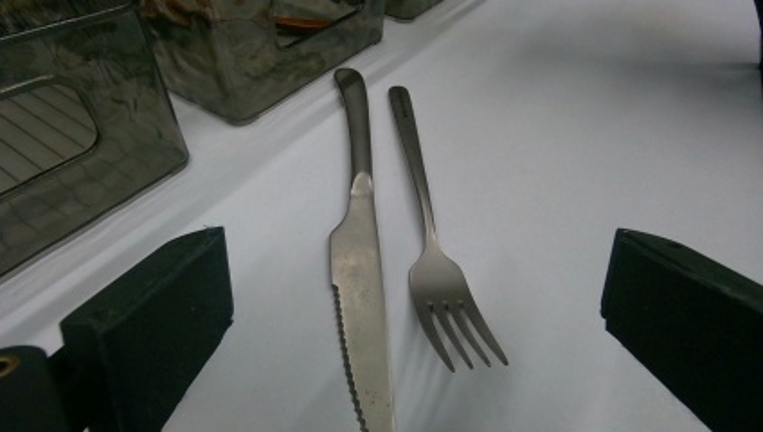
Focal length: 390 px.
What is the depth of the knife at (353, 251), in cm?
16.6
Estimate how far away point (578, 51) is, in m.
0.313
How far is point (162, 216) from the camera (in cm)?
17.4
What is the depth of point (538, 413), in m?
0.129
